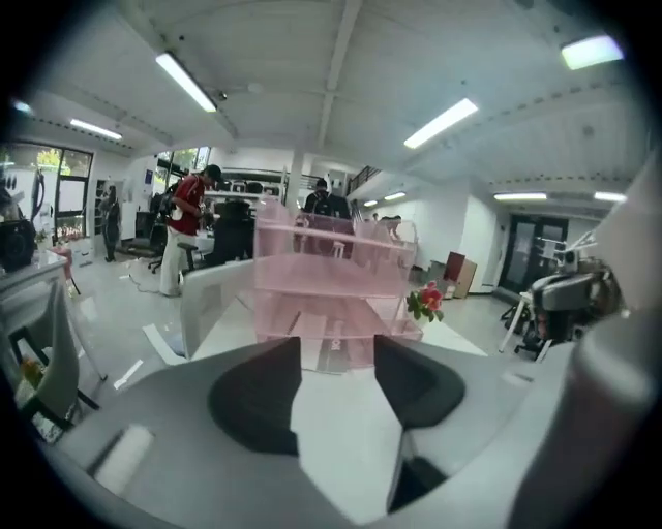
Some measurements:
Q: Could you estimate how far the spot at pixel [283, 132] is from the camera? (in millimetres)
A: 2557 mm
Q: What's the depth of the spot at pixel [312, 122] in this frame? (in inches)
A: 85.9 in
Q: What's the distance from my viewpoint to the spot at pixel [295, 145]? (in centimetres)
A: 276.2 cm
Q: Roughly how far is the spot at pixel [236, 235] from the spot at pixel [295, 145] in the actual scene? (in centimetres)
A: 269.9 cm
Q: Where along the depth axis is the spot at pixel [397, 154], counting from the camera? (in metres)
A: 2.782 m
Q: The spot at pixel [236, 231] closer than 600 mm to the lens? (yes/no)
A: no
